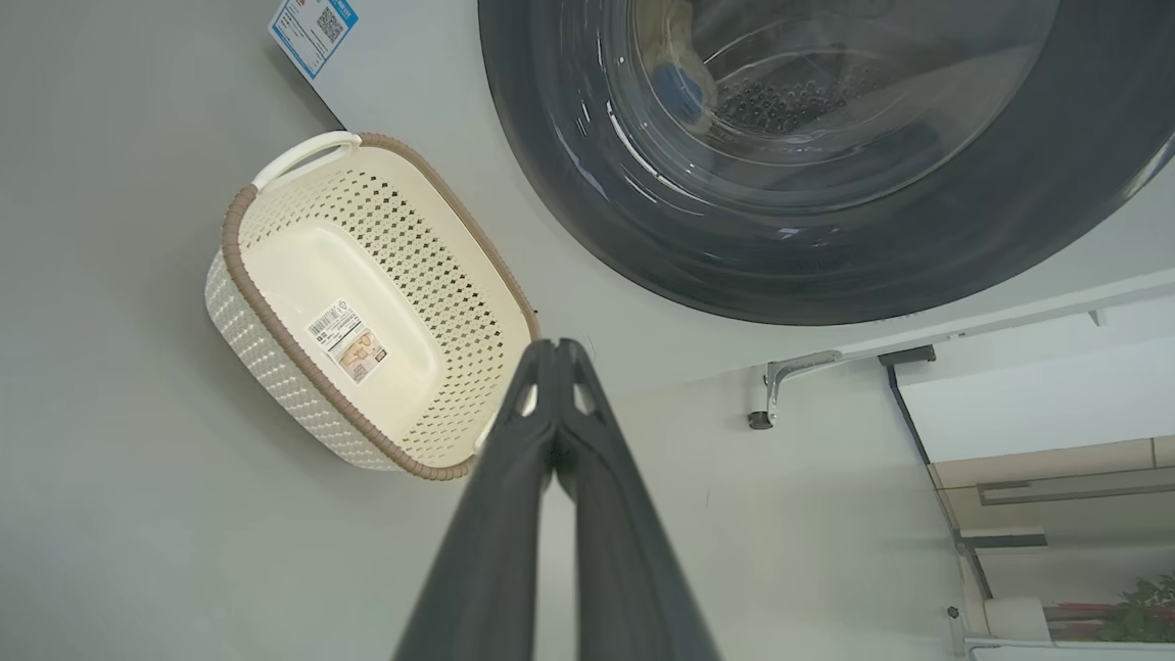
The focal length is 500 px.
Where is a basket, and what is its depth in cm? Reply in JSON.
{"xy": [371, 312], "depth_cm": 55.3}
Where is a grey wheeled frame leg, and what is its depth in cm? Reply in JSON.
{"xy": [765, 417], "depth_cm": 124.4}
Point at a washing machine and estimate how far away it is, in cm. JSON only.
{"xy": [934, 199], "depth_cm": 36.1}
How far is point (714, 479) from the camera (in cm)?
102.0
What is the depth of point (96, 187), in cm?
41.2
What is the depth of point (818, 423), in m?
1.683
